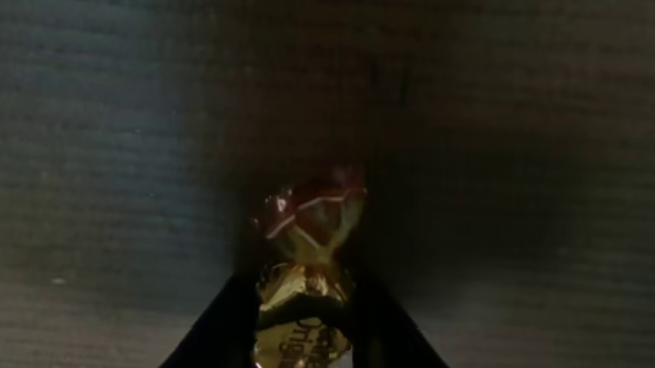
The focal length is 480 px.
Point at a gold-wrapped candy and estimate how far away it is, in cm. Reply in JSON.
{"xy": [309, 220], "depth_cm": 8.0}
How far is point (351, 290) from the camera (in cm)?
8.5
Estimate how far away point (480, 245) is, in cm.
9.3
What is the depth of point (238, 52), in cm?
7.6
